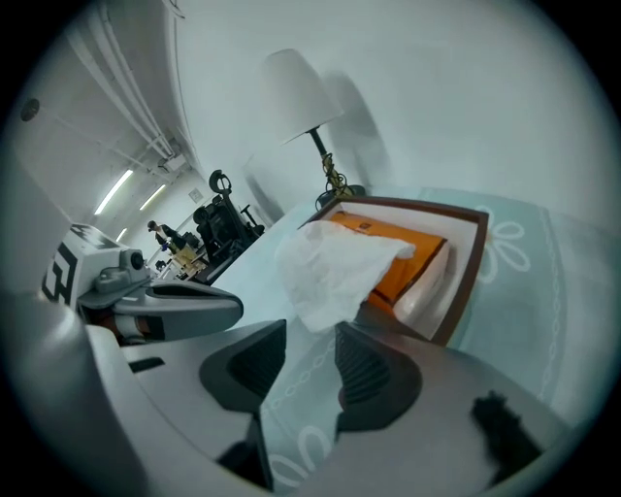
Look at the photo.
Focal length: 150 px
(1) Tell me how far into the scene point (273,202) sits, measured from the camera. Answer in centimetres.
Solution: 113.4 cm
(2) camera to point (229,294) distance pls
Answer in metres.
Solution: 0.123 m
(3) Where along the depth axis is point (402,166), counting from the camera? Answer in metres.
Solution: 0.298 m
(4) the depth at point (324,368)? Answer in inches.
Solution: 5.9 in
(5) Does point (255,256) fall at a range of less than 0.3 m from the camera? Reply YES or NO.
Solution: NO
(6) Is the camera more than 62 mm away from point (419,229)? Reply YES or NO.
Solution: YES
